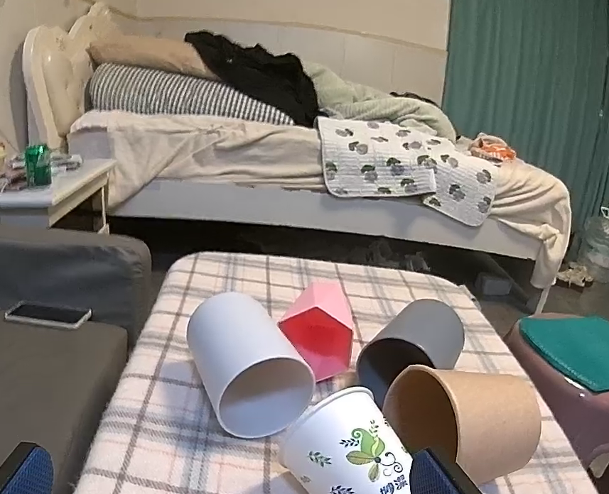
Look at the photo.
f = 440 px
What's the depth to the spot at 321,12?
About 2652 millimeters.
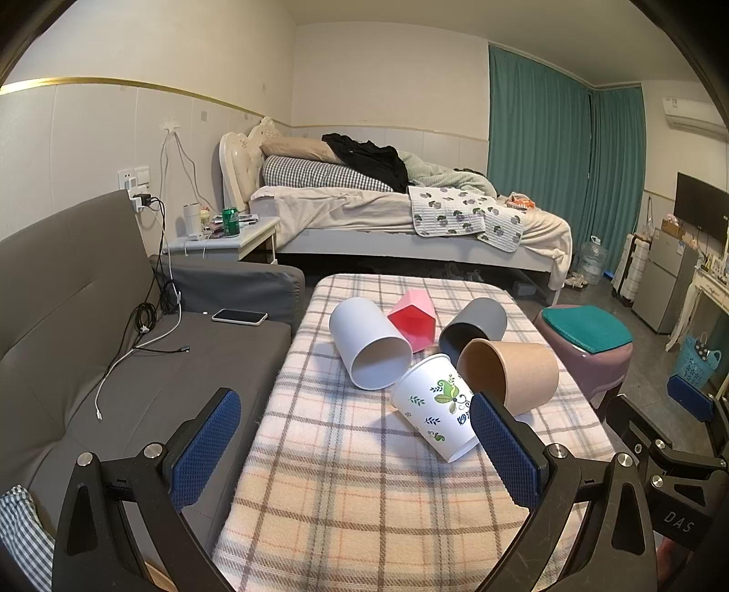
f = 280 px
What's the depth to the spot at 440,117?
About 2292 millimeters.
